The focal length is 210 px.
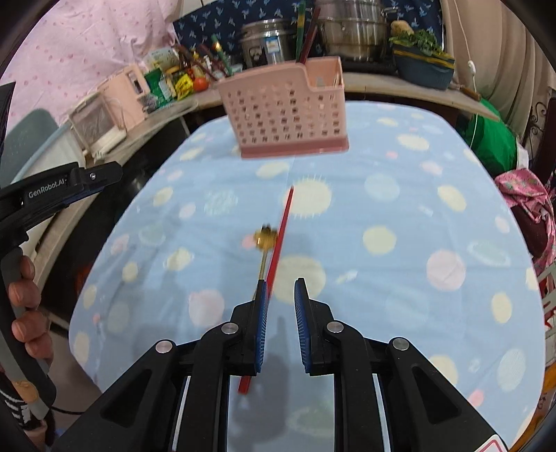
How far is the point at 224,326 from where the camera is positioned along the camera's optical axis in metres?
0.077

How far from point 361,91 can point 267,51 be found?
1.522 feet

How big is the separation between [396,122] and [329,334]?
1.493 feet

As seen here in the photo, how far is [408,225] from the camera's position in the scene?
20.6 centimetres

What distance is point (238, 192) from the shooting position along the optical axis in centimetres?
30.1

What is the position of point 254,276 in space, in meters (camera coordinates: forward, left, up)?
(0.212, 0.025, -0.043)

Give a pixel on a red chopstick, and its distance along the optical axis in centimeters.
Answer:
(280, 240), 23.2 centimeters

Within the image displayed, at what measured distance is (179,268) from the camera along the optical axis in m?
0.238

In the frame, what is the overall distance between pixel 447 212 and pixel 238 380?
0.287 meters

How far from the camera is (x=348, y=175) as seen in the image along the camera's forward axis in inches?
10.78

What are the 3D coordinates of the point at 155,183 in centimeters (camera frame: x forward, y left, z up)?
(39.0, 26.0, 10.6)

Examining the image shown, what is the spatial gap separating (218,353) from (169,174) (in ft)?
1.407

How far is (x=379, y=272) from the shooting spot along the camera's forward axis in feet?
0.604

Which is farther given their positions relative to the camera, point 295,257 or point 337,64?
point 337,64

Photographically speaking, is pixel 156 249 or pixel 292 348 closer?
pixel 292 348

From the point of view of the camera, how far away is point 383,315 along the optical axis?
0.159 metres

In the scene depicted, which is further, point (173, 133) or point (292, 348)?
point (173, 133)

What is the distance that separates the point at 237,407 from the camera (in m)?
0.133
